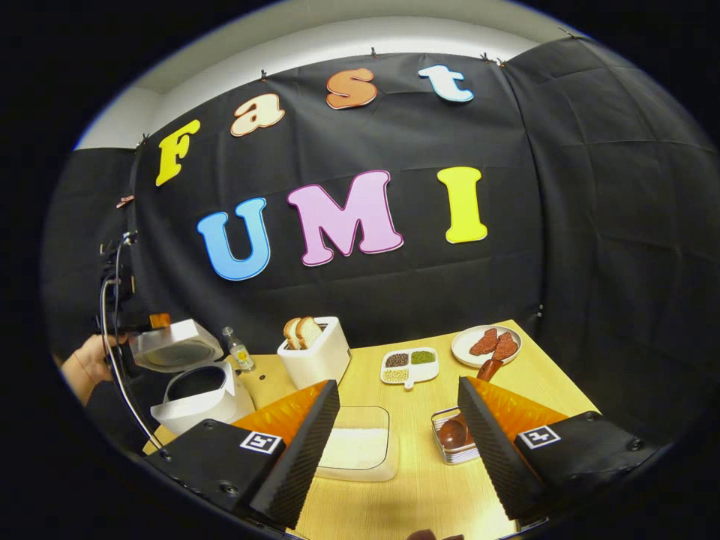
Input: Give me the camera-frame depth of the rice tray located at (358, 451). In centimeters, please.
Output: 32.9
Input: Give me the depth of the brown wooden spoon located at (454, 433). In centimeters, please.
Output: 27.2
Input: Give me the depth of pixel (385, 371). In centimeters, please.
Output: 60.0
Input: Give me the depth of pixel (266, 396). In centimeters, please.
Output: 58.3
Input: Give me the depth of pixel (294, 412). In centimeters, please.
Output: 9.7
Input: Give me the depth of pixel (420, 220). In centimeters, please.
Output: 76.8
